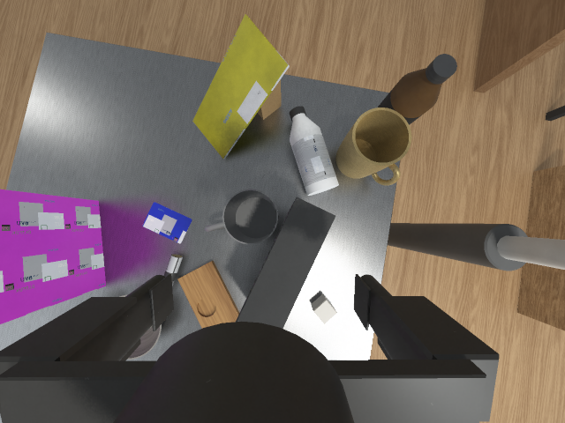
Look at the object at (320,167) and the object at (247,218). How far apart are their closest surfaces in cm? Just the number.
6.3
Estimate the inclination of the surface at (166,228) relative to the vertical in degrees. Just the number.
90
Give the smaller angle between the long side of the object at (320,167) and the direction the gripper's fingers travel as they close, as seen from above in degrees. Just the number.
72
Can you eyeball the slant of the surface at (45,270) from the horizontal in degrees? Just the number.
90
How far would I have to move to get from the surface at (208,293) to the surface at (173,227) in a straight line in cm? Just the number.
14.7
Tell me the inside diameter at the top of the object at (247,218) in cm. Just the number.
8.7
